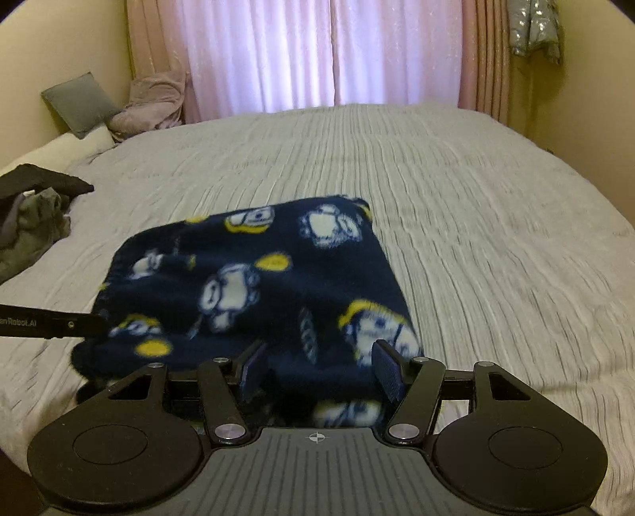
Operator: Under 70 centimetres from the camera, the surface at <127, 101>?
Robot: no
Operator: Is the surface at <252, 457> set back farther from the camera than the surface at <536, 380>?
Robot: no
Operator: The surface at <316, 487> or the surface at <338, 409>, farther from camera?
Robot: the surface at <338, 409>
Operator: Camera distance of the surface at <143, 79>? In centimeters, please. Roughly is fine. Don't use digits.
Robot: one hundred fifteen centimetres
